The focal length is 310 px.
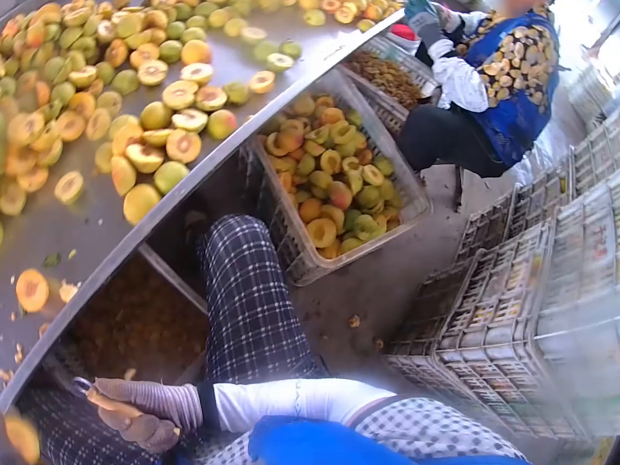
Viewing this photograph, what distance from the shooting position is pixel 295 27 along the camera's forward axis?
779mm

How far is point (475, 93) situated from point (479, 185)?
2.183 ft

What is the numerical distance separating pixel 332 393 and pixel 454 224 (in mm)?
967

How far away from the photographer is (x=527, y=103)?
64.8 centimetres

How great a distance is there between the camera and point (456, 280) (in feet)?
2.589

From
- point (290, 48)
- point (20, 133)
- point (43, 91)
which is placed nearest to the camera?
point (20, 133)

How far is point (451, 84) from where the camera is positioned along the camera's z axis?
2.298ft

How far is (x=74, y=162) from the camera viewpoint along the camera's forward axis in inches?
17.58

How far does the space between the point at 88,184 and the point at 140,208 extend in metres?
0.132

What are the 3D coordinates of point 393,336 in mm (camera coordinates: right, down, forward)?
(259, 320, 881)

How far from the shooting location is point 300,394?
33.5 centimetres

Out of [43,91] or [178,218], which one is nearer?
[43,91]

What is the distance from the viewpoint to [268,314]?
16.47 inches

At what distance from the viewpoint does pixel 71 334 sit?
0.541 meters

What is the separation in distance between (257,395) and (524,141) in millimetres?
989

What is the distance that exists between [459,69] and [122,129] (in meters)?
0.798

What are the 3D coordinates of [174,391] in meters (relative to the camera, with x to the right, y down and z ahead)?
(-0.152, 0.189, 0.297)

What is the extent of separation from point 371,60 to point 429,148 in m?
0.517

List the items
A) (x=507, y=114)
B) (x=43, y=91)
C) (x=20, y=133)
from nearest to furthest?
1. (x=20, y=133)
2. (x=43, y=91)
3. (x=507, y=114)

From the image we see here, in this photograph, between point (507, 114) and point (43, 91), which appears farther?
point (507, 114)

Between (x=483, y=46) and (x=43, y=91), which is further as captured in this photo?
(x=483, y=46)

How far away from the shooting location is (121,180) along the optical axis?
40.0 centimetres

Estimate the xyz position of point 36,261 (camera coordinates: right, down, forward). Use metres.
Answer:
(-0.463, 0.058, 0.366)
